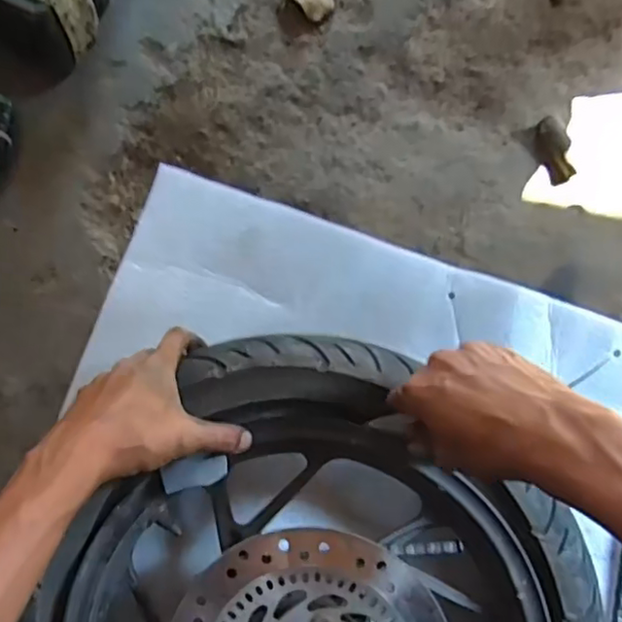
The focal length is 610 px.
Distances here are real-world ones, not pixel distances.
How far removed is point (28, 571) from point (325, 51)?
23.17 inches

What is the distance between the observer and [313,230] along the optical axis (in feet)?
2.07

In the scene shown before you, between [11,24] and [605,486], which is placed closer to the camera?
[605,486]

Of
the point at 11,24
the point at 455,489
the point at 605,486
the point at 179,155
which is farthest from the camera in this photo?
the point at 179,155

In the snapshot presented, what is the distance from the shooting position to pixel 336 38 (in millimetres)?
701

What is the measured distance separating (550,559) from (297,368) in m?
0.25

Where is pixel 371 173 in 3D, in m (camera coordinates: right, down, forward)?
(0.056, -0.135, 0.668)

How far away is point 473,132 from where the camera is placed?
70.2 centimetres

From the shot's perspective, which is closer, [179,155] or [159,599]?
[159,599]

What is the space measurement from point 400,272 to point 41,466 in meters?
0.40

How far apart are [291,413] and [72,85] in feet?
1.36

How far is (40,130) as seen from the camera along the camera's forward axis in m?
0.61

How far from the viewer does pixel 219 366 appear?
46.1cm

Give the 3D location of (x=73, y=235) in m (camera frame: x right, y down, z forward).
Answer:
(-0.239, -0.074, 0.599)

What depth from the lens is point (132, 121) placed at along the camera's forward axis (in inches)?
25.30

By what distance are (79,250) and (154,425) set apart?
26.2cm

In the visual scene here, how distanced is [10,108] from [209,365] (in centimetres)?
36.0

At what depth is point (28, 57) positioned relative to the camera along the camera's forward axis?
1.988 ft

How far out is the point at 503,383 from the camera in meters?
0.40

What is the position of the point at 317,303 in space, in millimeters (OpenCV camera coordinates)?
(2, -4, 616)

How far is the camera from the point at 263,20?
69.7cm

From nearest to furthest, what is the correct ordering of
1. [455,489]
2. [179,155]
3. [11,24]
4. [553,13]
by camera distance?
[455,489] < [11,24] < [179,155] < [553,13]
